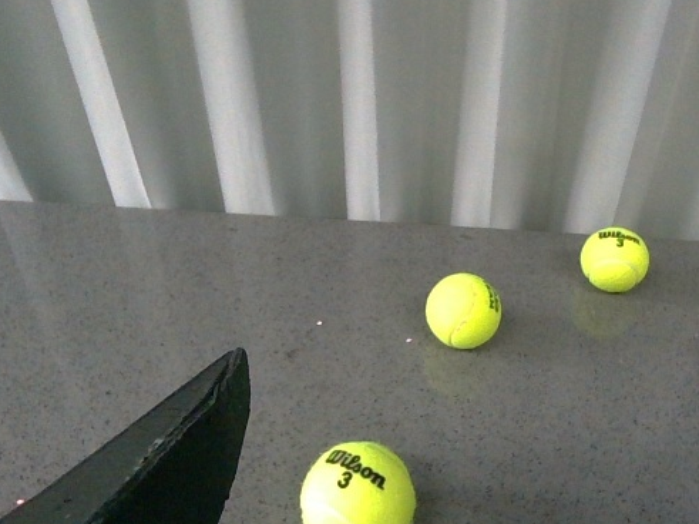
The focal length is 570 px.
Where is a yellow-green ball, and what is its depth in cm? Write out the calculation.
Pixel: (614, 254)
Opposite edges: (581, 259), (648, 259)
Apparent span = 648 - 581 = 67 px
Real span: about 6.6 cm
Depth = focal length * real span / apparent span = 570 * 6.6 / 67 = 56.1 cm
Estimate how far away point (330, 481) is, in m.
0.319
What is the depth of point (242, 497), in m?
0.372
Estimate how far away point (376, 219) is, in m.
0.716
